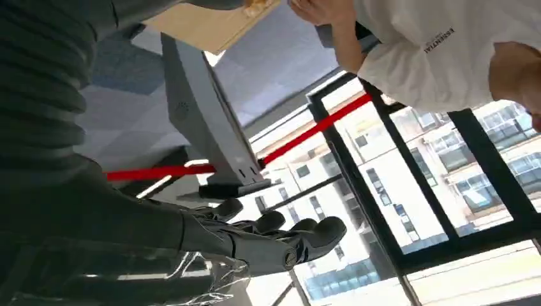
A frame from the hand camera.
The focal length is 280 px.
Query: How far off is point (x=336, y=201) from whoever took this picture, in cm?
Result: 357.7 cm
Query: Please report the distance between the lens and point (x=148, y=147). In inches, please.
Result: 110.9 in
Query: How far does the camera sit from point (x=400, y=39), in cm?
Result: 88.5 cm
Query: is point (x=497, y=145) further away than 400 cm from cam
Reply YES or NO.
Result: NO
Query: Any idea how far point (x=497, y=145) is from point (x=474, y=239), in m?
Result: 0.964 m
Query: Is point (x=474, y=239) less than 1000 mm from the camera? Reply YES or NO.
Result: NO
